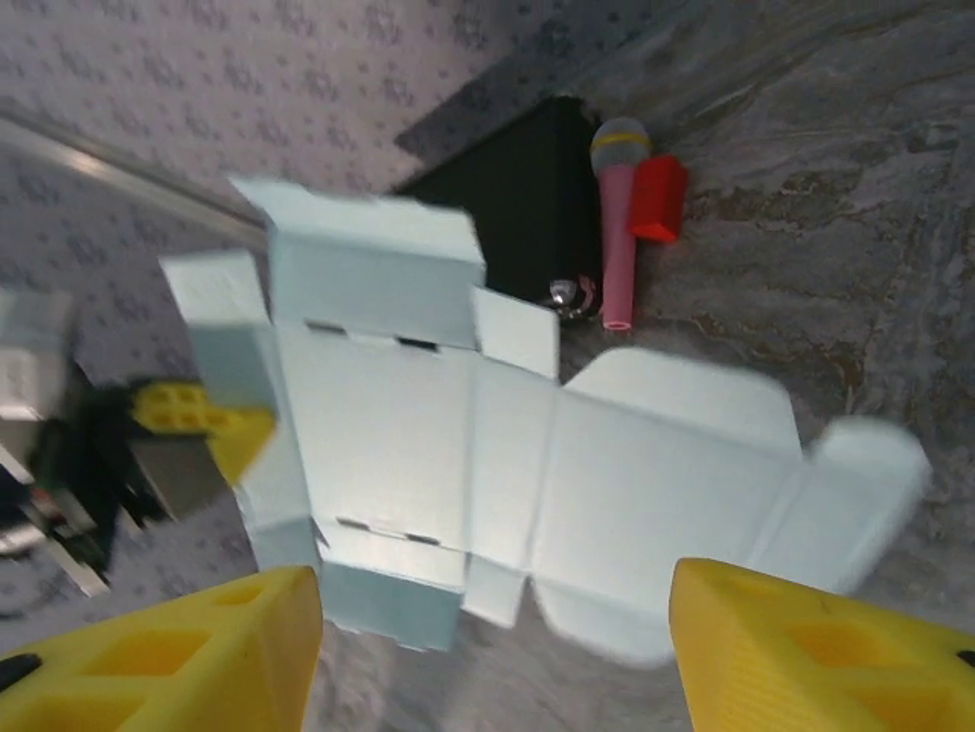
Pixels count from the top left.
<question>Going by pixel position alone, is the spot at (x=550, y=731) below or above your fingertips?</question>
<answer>below</answer>
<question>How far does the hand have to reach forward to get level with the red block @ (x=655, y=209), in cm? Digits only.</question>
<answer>39.7</answer>
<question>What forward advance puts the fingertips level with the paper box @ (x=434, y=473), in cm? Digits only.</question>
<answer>19.0</answer>
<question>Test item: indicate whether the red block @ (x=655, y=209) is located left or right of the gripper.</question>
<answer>right</answer>
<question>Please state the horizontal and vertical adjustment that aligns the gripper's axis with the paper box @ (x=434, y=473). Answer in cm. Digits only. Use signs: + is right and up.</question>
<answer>(-2.9, -11.2)</answer>
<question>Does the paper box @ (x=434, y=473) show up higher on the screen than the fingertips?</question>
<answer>yes</answer>
